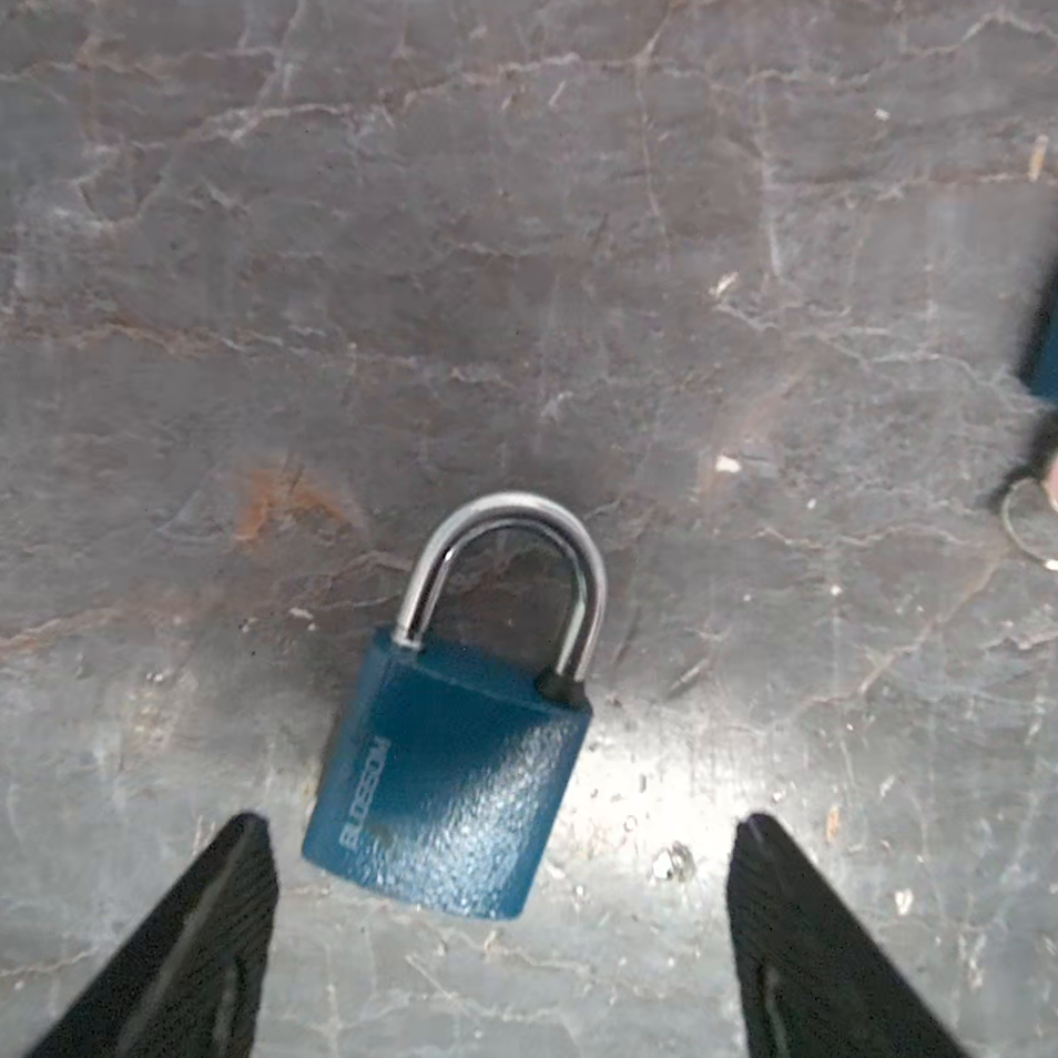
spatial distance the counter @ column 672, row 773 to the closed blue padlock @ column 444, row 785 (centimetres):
4.4
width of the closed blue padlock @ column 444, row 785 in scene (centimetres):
3.6
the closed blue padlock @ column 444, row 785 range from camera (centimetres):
11.4
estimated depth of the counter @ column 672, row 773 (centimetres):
13.3
